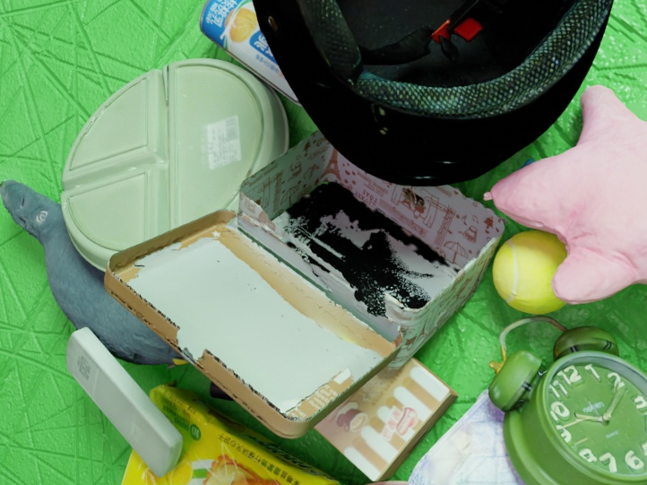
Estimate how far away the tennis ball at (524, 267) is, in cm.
63.1
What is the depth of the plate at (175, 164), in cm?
73.7
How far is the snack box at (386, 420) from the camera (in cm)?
67.5
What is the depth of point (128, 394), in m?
0.728
